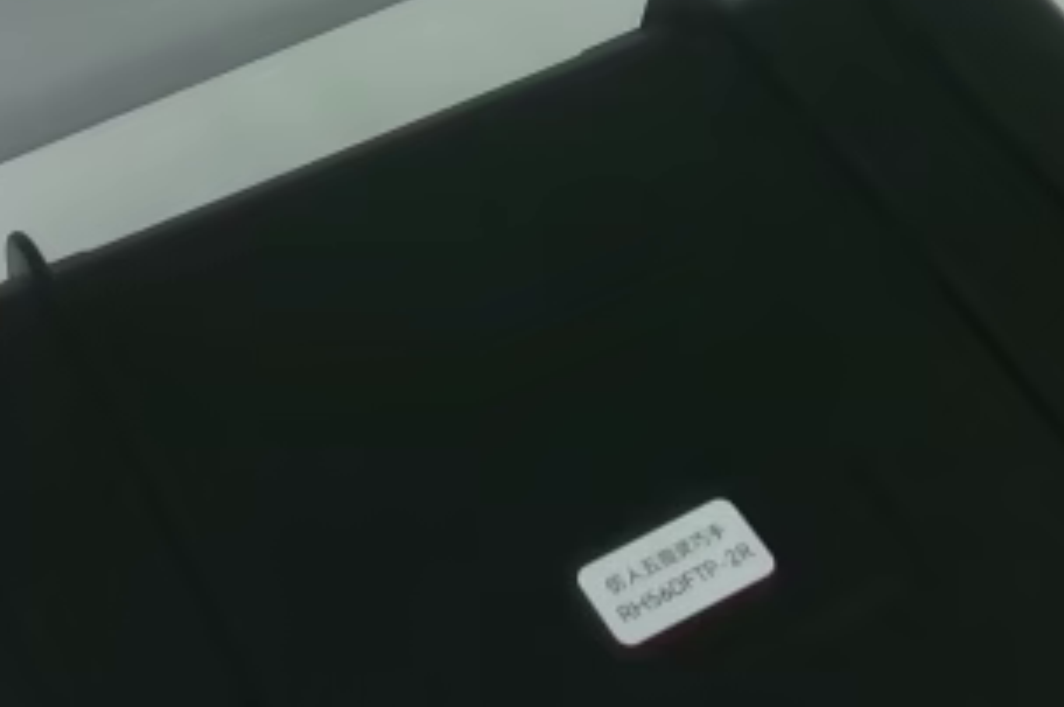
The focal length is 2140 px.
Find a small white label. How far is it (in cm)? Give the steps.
Position in the image: (694, 561)
Edge pixels: (597, 611), (753, 533)
Span in the image = sqrt((753 - 597)^2 + (611 - 533)^2) = 174 px
Physical span ≈ 2.8 cm
Distance from the camera = focal length * physical span / span in the image = 2140 * 2.8 / 174 = 34.4 cm
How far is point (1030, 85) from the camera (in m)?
0.39
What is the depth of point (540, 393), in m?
0.36
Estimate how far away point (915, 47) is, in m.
0.40
